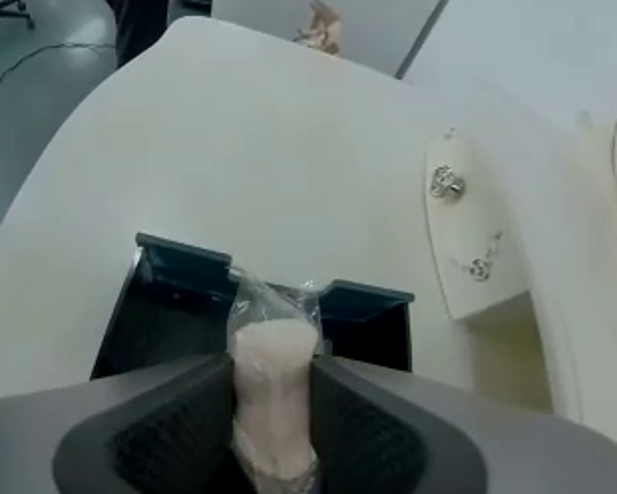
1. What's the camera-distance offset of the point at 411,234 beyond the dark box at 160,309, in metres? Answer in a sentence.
The point at 411,234 sits deeper in the scene than the dark box at 160,309, by 0.089m.
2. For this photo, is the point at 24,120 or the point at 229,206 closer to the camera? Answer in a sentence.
Checking the point at 24,120 against the point at 229,206, the one with less depth is the point at 229,206.
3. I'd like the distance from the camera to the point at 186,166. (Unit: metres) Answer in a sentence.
The scene depth at the point at 186,166 is 0.217m.
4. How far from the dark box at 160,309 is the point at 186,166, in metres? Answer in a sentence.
The distance from the point at 186,166 to the dark box at 160,309 is 0.116m.
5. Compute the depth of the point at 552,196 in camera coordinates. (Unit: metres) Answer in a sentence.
The range from the camera to the point at 552,196 is 0.201m.
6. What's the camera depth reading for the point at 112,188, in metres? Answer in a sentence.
The scene depth at the point at 112,188 is 0.191m.
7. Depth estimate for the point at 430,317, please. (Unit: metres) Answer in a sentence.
Along the camera's viewing axis, the point at 430,317 is 0.220m out.
